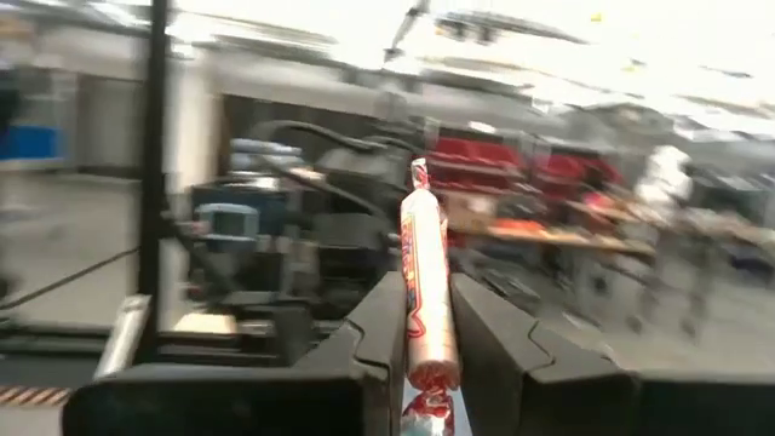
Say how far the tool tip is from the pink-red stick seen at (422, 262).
0.9 cm
